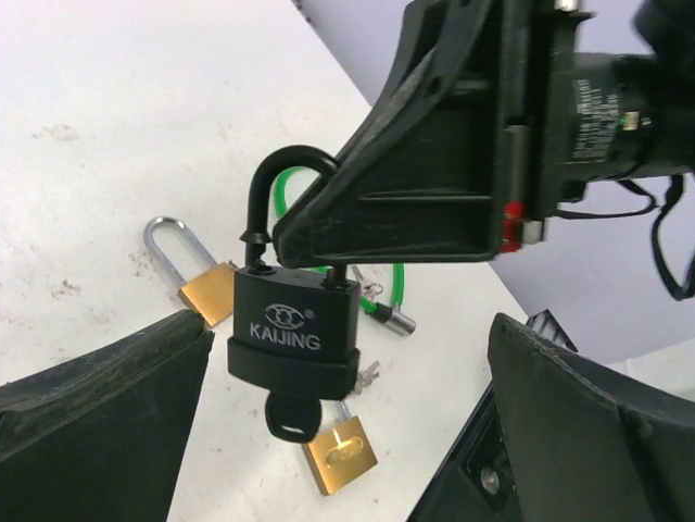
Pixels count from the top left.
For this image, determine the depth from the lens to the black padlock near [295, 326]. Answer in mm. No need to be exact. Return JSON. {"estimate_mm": 185}
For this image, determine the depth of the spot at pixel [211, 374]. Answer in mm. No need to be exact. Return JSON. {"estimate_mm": 414}
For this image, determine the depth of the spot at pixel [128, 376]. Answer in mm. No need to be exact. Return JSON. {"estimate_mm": 100}
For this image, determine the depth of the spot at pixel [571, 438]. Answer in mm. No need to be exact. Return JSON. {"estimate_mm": 85}
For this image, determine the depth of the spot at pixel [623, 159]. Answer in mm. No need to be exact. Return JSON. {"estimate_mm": 192}
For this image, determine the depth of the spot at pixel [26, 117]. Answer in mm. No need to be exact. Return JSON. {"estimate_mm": 429}
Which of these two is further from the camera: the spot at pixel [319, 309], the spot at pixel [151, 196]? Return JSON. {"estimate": "spot at pixel [151, 196]"}
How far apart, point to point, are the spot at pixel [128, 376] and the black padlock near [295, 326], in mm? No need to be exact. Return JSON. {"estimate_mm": 88}
